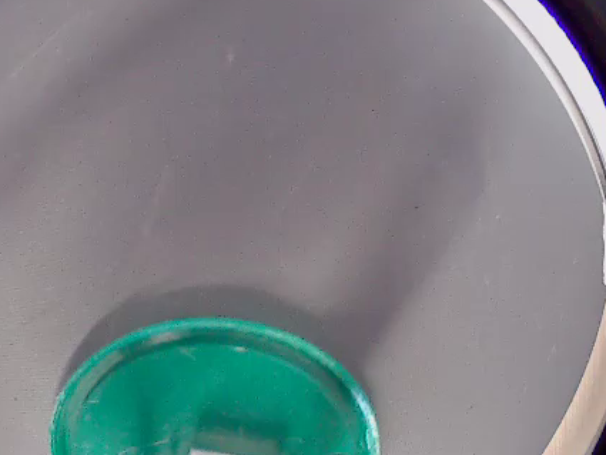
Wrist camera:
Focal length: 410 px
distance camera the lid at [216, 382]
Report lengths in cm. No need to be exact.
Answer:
8 centimetres
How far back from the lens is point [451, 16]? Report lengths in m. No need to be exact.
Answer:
0.12 metres
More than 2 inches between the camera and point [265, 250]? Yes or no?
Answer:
yes
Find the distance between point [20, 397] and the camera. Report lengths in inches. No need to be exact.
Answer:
3 inches
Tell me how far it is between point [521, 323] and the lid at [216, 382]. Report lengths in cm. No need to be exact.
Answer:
10 centimetres
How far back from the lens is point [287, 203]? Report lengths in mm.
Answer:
92 millimetres
